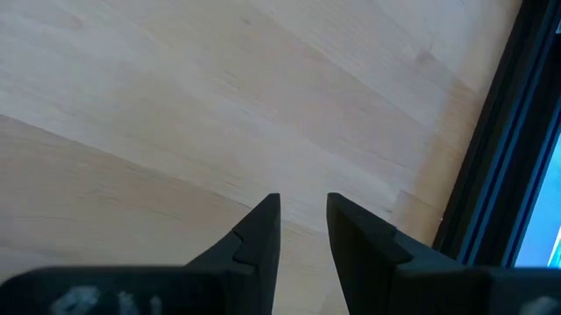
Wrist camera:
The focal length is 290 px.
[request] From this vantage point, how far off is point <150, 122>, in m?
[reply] 0.132
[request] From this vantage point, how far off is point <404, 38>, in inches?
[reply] 7.4
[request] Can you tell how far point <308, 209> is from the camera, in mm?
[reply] 171
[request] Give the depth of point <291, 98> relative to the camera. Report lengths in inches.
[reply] 6.3
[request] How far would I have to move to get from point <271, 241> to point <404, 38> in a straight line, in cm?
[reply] 17.9
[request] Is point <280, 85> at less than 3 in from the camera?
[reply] no
